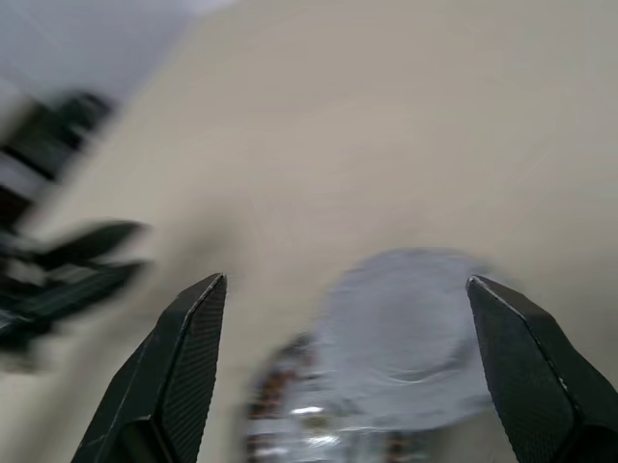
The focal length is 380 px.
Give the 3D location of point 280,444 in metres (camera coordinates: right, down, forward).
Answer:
(-0.011, 0.108, 0.193)

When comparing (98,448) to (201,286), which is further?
(201,286)

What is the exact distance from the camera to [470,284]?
4.05 inches

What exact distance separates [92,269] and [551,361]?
0.260m

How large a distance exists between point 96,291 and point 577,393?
258 mm

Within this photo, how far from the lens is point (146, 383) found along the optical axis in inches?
2.59

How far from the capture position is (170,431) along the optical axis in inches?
2.53

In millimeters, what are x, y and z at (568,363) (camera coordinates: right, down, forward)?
(48, 24, 68)

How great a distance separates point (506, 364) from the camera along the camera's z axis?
0.268ft

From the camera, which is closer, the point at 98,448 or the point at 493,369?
the point at 98,448

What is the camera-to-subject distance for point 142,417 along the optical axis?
60 mm

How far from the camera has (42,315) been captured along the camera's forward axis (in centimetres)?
23.8

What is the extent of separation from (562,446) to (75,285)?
0.262m

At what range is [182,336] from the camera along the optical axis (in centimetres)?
7.5

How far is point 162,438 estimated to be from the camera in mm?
63

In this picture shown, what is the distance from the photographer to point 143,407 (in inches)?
2.43

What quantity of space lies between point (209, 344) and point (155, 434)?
0.088 ft

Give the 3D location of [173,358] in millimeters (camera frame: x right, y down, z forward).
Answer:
(-24, 23, 70)

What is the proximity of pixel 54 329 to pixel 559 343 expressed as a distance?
0.904 feet

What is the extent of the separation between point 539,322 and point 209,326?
7.1 centimetres
